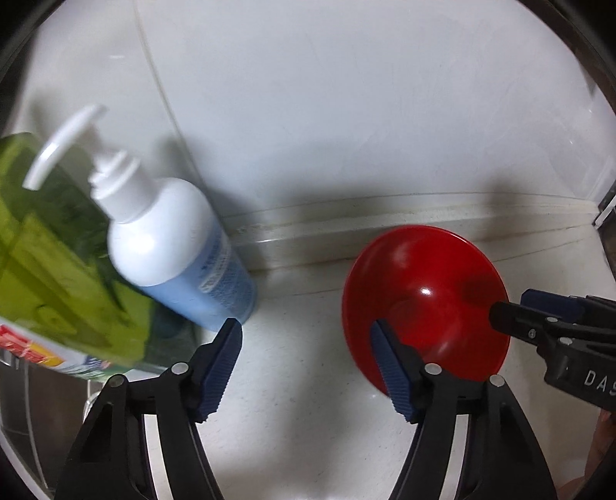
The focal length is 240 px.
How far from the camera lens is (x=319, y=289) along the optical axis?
185 millimetres

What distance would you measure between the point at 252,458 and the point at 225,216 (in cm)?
17.7

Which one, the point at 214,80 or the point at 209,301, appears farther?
the point at 209,301

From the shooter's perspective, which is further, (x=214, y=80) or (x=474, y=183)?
(x=474, y=183)

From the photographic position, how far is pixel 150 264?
8.2 cm

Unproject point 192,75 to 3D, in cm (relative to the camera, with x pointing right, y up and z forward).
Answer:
(-5.3, 8.7, 7.5)

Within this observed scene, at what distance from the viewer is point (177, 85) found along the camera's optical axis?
0.077m

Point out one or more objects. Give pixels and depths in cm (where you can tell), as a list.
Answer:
- red bowl (424, 292): 15.6 cm
- green bottle (50, 250)

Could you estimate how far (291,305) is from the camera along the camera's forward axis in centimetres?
18.0

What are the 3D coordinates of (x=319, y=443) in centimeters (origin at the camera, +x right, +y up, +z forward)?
(0.9, -12.4, 12.5)

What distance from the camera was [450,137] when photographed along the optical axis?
0.384 ft

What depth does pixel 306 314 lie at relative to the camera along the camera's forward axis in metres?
0.175

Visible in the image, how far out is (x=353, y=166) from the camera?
0.452 feet

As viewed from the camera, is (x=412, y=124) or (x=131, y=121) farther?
(x=412, y=124)

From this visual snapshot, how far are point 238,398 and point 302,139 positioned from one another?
17.4 cm

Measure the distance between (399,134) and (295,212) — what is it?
0.089 m

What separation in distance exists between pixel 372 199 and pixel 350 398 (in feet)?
0.465

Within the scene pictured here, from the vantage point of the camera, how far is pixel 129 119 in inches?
3.24
